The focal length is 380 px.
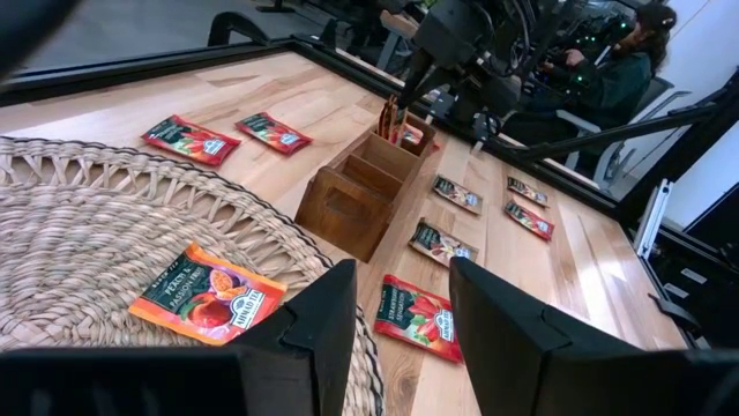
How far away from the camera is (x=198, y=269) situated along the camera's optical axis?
0.25 m

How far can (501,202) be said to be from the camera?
1.846 ft

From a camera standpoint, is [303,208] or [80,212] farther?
[303,208]

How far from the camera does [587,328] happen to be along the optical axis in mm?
65

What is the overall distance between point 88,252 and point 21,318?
51 mm

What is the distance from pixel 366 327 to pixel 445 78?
0.27m

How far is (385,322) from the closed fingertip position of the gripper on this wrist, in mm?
189

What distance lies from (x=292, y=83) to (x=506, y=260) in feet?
1.40

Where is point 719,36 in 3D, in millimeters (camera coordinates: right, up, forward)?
(2582, 1298, 2754)

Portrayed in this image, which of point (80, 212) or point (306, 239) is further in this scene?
point (306, 239)

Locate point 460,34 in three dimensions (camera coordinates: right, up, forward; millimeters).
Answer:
(79, 159, 333)

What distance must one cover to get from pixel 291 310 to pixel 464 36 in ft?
1.08

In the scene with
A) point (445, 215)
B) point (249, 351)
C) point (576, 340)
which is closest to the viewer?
point (249, 351)

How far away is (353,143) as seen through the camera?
403mm

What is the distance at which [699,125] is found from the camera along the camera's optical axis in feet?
2.03

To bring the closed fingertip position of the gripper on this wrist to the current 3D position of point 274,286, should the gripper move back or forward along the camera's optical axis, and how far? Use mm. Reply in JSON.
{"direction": "forward", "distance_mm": 156}

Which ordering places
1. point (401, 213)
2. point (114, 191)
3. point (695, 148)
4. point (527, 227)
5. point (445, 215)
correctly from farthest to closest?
1. point (695, 148)
2. point (527, 227)
3. point (445, 215)
4. point (401, 213)
5. point (114, 191)

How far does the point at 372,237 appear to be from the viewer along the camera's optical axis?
325 millimetres

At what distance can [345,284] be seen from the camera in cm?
8.6

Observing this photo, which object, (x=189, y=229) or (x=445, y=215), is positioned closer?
(x=189, y=229)

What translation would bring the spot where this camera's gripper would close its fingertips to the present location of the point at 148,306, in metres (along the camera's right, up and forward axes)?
(-0.139, -0.036, 0.105)

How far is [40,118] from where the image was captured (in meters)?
0.32

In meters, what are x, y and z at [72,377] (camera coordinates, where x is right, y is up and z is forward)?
(-0.029, -0.016, 0.035)

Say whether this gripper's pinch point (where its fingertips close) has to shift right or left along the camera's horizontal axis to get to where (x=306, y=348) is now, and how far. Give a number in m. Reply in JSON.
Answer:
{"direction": "left", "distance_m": 0.020}

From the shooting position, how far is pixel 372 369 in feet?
0.82

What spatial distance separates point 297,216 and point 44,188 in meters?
0.18

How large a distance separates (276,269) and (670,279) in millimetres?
798
